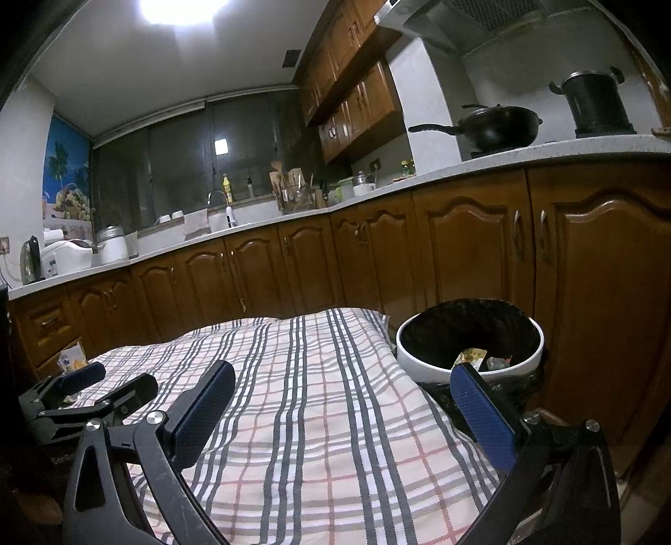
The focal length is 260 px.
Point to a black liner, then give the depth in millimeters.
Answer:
(469,339), 379 millimeters

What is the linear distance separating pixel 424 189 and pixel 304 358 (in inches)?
26.00

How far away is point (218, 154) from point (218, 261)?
1210 mm

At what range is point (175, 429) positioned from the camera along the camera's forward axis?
6.1 cm

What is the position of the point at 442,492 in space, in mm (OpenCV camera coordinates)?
(71, 143, 128)

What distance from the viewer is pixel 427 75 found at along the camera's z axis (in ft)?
2.749

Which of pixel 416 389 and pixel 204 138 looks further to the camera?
pixel 204 138

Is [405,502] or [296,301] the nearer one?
[405,502]

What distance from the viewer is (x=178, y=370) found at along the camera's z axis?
0.401m

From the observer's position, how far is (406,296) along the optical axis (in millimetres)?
1062

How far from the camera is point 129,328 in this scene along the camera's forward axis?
1119 millimetres

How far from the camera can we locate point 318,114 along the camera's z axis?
1.844 metres

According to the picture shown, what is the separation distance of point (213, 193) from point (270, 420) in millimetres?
2030

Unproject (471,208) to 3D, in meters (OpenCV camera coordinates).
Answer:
(0.355, -0.219, 0.614)

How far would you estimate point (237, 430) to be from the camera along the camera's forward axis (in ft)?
0.767

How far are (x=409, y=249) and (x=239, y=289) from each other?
1097 millimetres

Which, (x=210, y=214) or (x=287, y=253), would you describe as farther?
(x=210, y=214)

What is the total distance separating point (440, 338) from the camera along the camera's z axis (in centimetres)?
38.3
